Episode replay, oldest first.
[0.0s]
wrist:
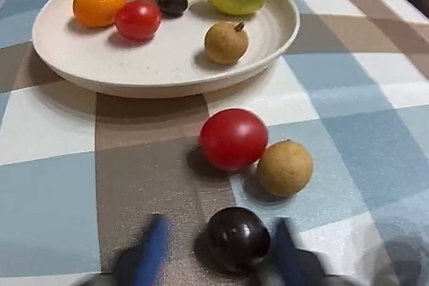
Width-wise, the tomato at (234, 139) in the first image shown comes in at 1.3 inches.
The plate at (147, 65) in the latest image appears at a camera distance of 7.6 inches.
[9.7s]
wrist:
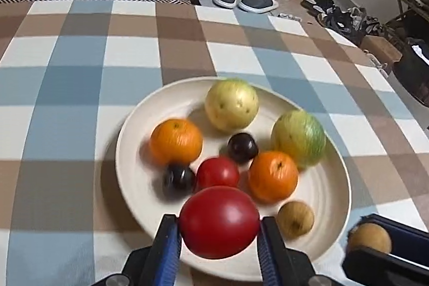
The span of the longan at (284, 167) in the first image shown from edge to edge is 1.0 inches.
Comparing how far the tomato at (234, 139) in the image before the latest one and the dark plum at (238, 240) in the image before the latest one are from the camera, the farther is the tomato.
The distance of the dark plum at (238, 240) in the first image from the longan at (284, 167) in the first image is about 1.5 inches.
